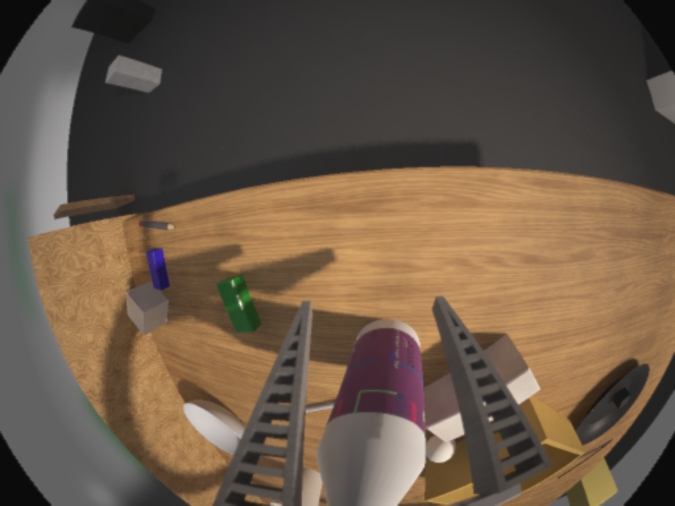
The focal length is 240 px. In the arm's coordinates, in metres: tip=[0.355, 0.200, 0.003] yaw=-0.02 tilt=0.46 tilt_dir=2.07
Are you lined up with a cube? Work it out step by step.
Cube: pixel (146, 307)
Where the gripper would land: (383, 265)
Offset right in the picture ≈ -0.297 m
Offset up in the picture ≈ -0.068 m
Picture right, in the arm's axes = (cos(yaw), sin(yaw)) = (cos(-0.02), sin(-0.02)) = (1.000, -0.020)
Picture up, in the arm's axes = (-sin(yaw), cos(yaw)) = (0.020, 1.000)
Move = offset right · picture right + offset up · picture up = -0.297 · (1.000, -0.020) + (-0.068) · (0.020, 1.000) = (-0.298, -0.062) m
New position = tip + move = (0.355, 0.200) + (-0.298, -0.062) = (0.057, 0.138) m
Distance to move = √((-0.298)² + (-0.062)²) = 0.304 m
Lined up (within 0.02 m)? 0.304 ≥ 0.02, so no
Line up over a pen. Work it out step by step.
Pen: pixel (156, 224)
Where the gripper would land: (383, 265)
Offset right in the picture ≈ -0.275 m
Offset up in the picture ≈ 0.040 m
Picture right, in the arm's axes = (cos(yaw), sin(yaw)) = (cos(-0.02), sin(-0.02)) = (1.000, -0.020)
Picture up, in the arm's axes = (-sin(yaw), cos(yaw)) = (0.020, 1.000)
Move = offset right · picture right + offset up · picture up = -0.275 · (1.000, -0.020) + 0.040 · (0.020, 1.000) = (-0.274, 0.045) m
New position = tip + move = (0.355, 0.200) + (-0.274, 0.045) = (0.081, 0.245) m
Distance to move = √((-0.274)² + 0.045²) = 0.278 m
Lined up already (within 0.02 m)? 0.278 ≥ 0.02, so no
